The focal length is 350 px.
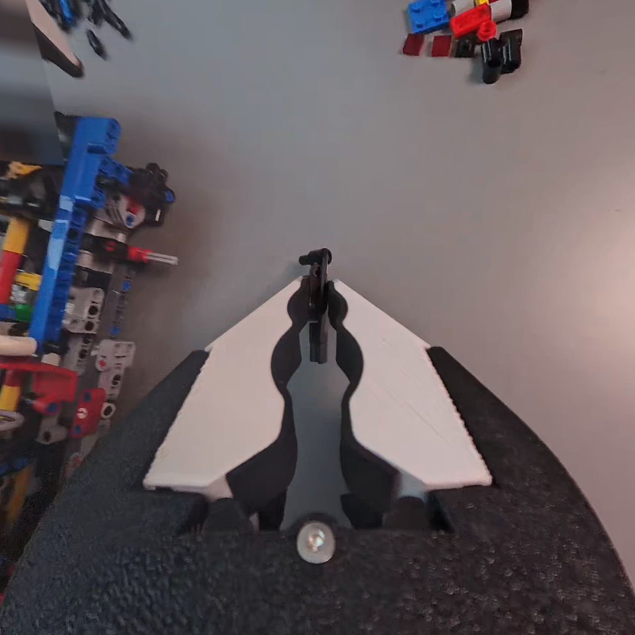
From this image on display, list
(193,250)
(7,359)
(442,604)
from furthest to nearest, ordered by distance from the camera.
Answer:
(193,250), (7,359), (442,604)

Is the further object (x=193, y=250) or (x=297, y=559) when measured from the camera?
(x=193, y=250)

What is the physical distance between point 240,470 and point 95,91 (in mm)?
254

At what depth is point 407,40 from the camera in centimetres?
16.3

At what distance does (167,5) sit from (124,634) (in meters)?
0.28

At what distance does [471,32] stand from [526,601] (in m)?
0.20

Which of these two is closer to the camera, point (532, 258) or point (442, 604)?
point (442, 604)

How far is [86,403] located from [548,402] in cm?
20.5

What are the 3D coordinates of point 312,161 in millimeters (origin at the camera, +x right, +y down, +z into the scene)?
(-2, -77, 174)

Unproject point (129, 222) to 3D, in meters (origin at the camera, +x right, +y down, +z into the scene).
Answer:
(-0.094, -0.048, 0.176)

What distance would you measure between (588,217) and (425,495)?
0.14m

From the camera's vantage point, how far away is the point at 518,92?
0.497 ft

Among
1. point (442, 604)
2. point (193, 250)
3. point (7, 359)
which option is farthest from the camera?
point (193, 250)

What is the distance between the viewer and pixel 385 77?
0.17 metres

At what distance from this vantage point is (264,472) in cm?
6.9

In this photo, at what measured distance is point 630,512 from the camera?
0.418 ft

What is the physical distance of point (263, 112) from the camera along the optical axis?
183 millimetres

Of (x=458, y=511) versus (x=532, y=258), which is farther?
(x=532, y=258)

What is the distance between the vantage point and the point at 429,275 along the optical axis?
0.505 ft

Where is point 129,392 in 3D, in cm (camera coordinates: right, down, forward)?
(-10.0, 4.0, 18.7)

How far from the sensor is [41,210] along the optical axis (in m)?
0.15

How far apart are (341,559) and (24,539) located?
20.4 cm

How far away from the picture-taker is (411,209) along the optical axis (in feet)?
0.52
